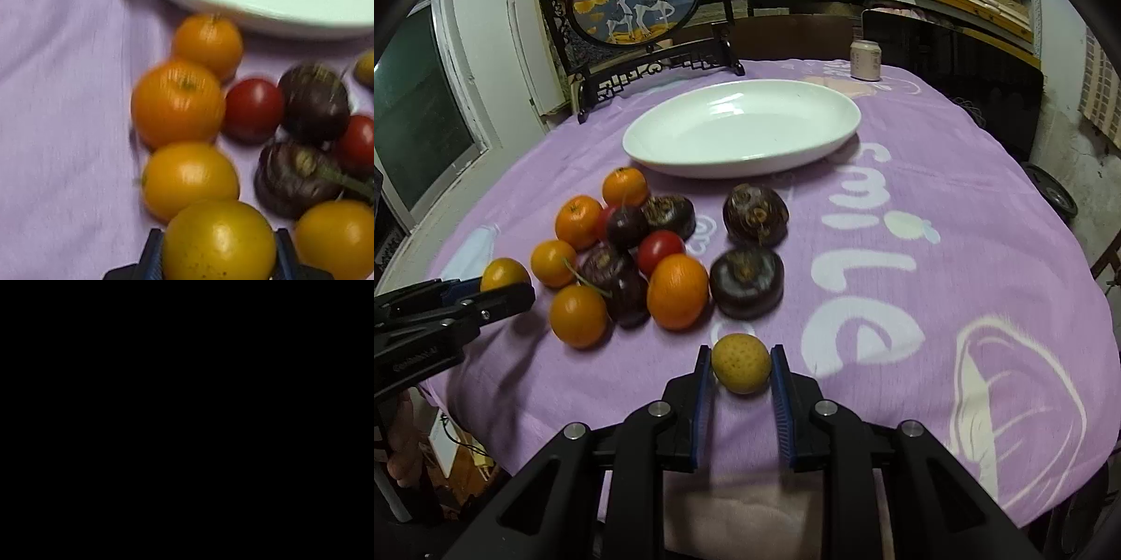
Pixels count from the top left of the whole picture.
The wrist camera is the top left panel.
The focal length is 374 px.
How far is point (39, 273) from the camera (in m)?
0.135
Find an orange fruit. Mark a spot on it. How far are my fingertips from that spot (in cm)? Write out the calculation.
Where the fingertips would meet: pixel (215, 240), depth ≈ 13.1 cm
Orange fruit: pixel (218, 255), depth ≈ 9.7 cm
Ahead = object depth - fingertip depth = 9.7 - 13.1 = -3.4 cm
Right of the fingertips ≈ 0.1 cm
Down from the fingertips ≈ -0.5 cm
Distance = √(ahead² + right² + down²) = √((-3.4)² + 0.1² + (-0.5)²) = 3.4 cm
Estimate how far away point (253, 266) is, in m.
0.099
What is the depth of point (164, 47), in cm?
22.7
